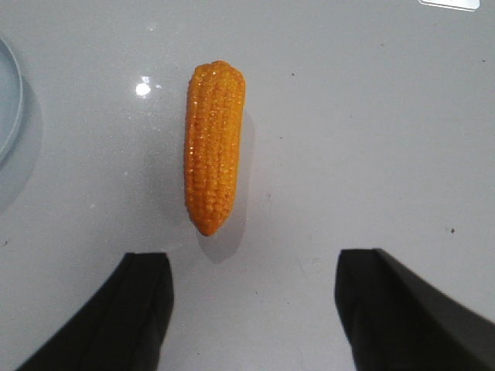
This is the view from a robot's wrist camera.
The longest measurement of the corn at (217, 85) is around 13.5 centimetres.
